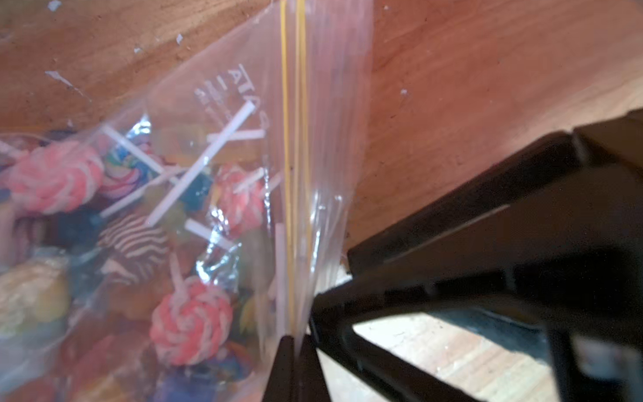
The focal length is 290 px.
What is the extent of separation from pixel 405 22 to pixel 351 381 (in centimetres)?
15.0

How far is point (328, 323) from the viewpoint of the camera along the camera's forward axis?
0.343ft

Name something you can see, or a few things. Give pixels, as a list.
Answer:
- clear ziploc bag [185, 157]

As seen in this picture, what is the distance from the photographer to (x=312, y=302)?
10.5 centimetres

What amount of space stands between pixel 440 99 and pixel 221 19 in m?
0.102

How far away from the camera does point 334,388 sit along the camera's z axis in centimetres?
13.0

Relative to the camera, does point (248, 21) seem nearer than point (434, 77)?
Yes

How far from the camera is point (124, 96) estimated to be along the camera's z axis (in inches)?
4.13

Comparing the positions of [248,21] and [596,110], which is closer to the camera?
[248,21]

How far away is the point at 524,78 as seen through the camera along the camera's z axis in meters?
0.150

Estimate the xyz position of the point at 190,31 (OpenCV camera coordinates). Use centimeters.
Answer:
(-5.3, -6.4, 11.0)

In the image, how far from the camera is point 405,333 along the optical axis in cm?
13.8

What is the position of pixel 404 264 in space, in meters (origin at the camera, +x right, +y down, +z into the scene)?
(0.021, 0.015, 0.081)

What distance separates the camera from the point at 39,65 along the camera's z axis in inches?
3.81

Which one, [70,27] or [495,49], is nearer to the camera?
[70,27]

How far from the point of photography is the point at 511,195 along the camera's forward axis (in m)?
0.100

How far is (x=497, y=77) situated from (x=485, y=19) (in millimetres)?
26

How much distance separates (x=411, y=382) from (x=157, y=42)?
0.144 meters
